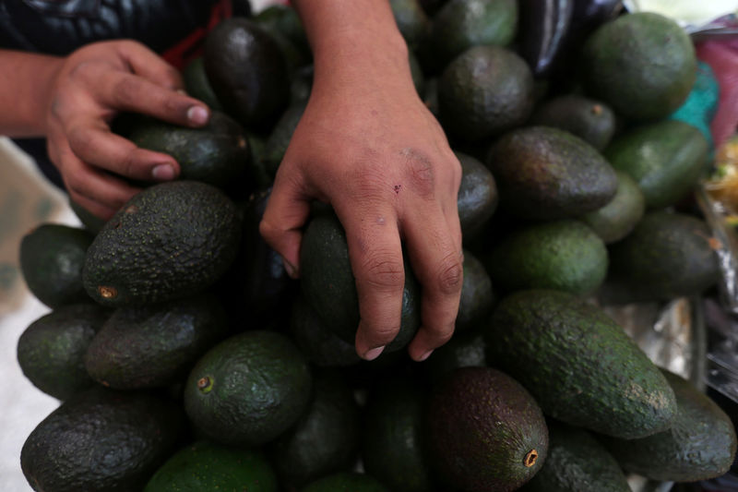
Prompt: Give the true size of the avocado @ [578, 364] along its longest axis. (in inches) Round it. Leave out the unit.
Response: 4

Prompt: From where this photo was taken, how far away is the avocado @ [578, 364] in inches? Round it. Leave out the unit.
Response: 10

